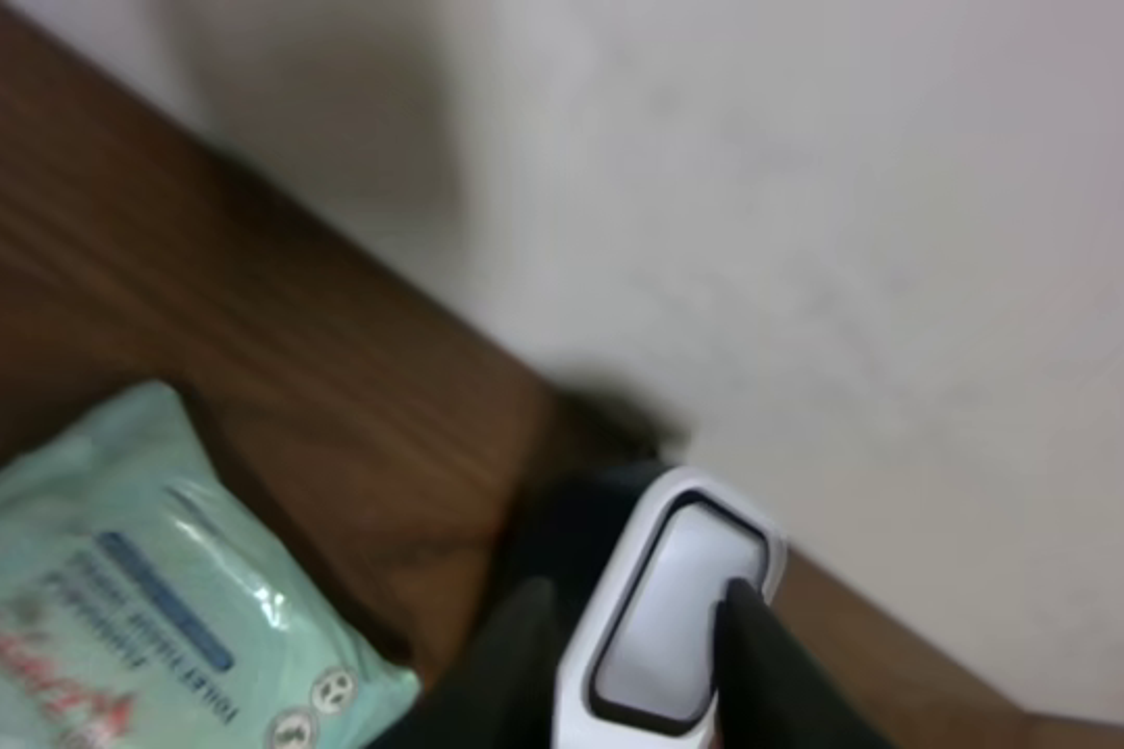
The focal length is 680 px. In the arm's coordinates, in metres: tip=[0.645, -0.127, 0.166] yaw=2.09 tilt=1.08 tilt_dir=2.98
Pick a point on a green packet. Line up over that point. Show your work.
Green packet: pixel (155, 637)
Spot straight below the gripper: (220, 592)
Error right in the picture ~ -0.013 m
Error up in the picture ~ -0.011 m
Picture right, in the arm's axes = (cos(yaw), sin(yaw)) = (cos(2.09), sin(2.09)) = (-0.496, 0.868)
Picture up, in the arm's axes = (-sin(yaw), cos(yaw)) = (-0.868, -0.496)
Move = error right * picture right + error up * picture up = -0.013 * (-0.496, 0.868) + (-0.011) * (-0.868, -0.496) = (0.016, -0.006) m
Goal = tip + move = (0.645, -0.127) + (0.016, -0.006) = (0.661, -0.133) m
Distance to move = sqrt(0.016**2 + (-0.006)**2) = 0.017 m
Lined up already (within 0.02 m)? 0.017 < 0.02, so yes
